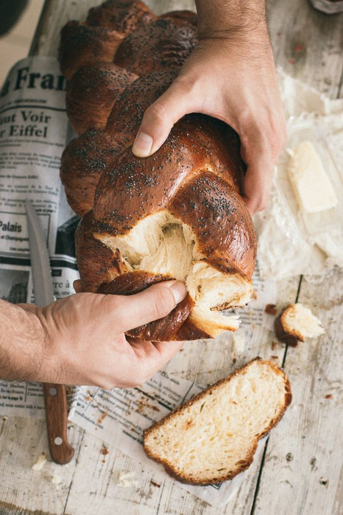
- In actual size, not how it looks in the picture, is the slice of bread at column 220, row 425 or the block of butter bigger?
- the slice of bread
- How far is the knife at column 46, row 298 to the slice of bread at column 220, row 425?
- roughly 209 mm
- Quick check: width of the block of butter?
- roughly 37 mm
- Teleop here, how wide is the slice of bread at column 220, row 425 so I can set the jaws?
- roughly 84 mm
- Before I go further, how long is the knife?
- roughly 254 mm
